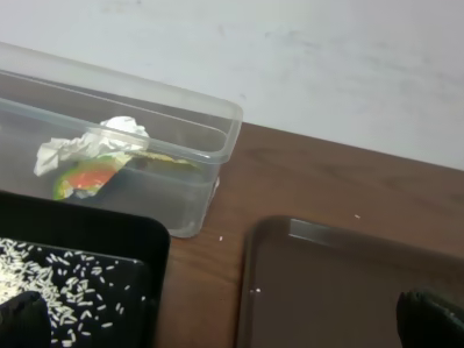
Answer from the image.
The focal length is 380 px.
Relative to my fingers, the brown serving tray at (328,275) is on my right.
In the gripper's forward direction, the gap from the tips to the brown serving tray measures 20.6 centimetres.
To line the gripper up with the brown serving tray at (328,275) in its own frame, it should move 10.0 centimetres to the right and 16.6 centimetres down.
